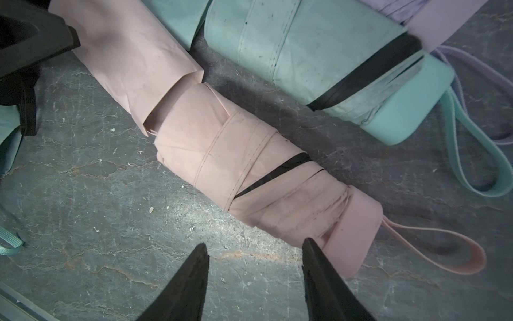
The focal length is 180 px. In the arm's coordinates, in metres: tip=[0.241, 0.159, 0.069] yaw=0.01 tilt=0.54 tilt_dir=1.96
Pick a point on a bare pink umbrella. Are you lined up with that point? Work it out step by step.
Bare pink umbrella: at (227, 153)
Where the gripper would land: (263, 236)
Offset right in the image ≈ -0.022 m
Offset up in the image ≈ 0.053 m
Image right, in the arm's axes = (cos(yaw), sin(yaw)) = (cos(0.01), sin(0.01)) = (1.000, 0.010)
Image up, in the arm's axes = (-sin(yaw), cos(yaw)) = (-0.010, 1.000)
Move = offset right × image right + offset up × image up = -0.022 × (1.000, 0.010) + 0.053 × (-0.010, 1.000) = (-0.023, 0.053) m
New position = tip + move = (0.241, 0.159) + (-0.023, 0.053) = (0.218, 0.212) m
Length of the move = √((-0.023)² + 0.053²) = 0.058 m
Lined up (within 0.02 m)? 0.058 ≥ 0.02, so no
